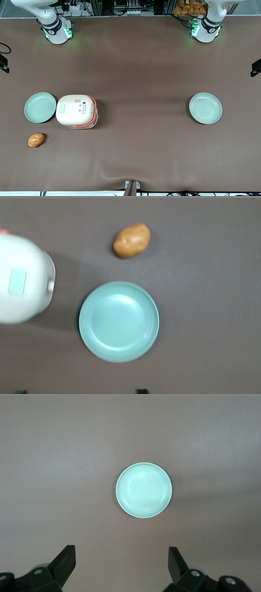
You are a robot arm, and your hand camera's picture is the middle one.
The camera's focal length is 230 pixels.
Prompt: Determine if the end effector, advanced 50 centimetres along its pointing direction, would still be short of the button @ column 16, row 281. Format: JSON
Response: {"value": false}

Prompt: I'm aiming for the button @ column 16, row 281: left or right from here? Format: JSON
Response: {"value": "left"}

